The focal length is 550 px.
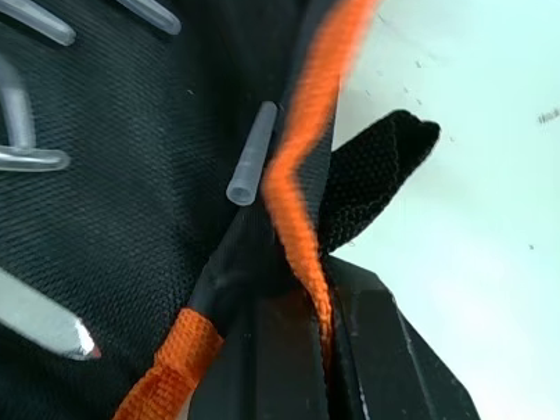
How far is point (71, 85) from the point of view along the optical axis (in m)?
0.116

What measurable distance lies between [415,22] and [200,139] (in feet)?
0.226

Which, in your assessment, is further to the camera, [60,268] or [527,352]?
[527,352]

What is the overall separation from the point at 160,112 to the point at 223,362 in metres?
0.070

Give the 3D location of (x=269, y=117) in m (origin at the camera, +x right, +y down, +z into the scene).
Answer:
(-0.002, -0.020, 0.116)

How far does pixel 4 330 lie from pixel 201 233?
1.59 inches

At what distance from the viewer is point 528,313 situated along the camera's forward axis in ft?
0.420

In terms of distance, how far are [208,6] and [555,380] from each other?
0.122 metres

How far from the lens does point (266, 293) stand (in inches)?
3.16

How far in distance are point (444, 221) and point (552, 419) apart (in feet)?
0.161

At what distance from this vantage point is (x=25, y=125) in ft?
0.352

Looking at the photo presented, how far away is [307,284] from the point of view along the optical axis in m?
0.079

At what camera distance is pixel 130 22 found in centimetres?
13.0

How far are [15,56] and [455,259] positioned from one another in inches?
4.17

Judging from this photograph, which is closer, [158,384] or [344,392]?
[344,392]

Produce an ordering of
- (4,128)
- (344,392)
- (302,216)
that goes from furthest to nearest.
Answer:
(4,128)
(302,216)
(344,392)

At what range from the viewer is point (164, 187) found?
0.371ft

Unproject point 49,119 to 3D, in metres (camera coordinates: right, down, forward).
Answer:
(-0.048, -0.019, 0.111)

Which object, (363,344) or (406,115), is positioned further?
(406,115)

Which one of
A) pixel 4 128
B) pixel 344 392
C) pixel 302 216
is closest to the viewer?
pixel 344 392

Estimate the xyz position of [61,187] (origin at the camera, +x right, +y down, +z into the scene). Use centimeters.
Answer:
(-4.3, -0.4, 10.6)

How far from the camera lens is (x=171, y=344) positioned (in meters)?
0.095

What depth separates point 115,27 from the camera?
0.127 m
